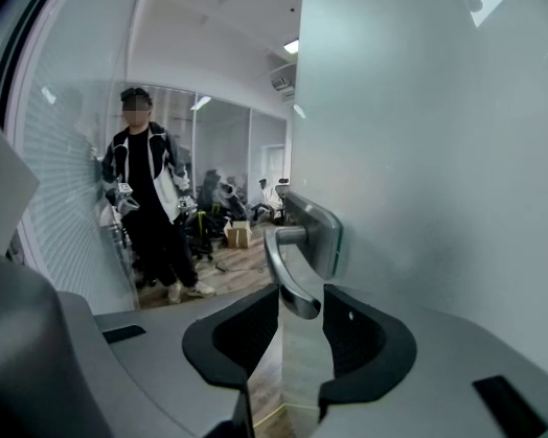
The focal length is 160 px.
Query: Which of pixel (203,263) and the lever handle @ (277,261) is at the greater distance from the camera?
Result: pixel (203,263)
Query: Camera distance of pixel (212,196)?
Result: approximately 321.4cm
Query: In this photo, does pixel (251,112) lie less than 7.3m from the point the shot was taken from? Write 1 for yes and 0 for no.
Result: 1
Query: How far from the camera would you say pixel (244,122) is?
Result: approximately 315.6cm
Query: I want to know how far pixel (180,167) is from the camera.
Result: approximately 116.3cm
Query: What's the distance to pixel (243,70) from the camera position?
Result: approximately 254.3cm
